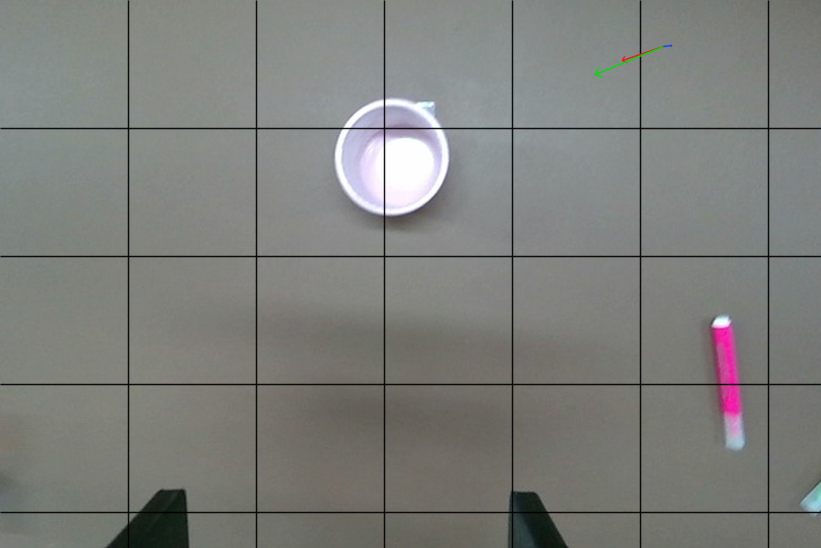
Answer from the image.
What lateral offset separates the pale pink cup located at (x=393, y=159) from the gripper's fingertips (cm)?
1.8 right
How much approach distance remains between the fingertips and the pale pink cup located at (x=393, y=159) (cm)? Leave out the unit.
37.1
